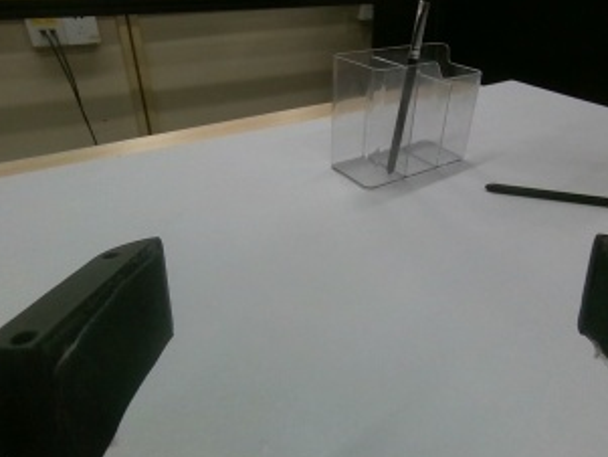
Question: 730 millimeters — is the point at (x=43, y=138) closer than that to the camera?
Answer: nope

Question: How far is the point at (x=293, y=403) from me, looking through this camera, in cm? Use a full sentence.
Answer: The point at (x=293, y=403) is at a depth of 19.9 centimeters.

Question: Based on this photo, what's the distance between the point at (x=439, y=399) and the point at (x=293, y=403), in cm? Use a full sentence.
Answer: Taking depth into account, the point at (x=439, y=399) and the point at (x=293, y=403) are 6.7 centimeters apart.

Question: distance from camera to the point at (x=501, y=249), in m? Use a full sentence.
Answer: The estimated depth of the point at (x=501, y=249) from the camera is 0.296 meters.

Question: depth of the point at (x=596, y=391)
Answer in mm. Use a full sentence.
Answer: The depth of the point at (x=596, y=391) is 200 millimeters.

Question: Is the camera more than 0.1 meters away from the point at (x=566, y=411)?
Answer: yep

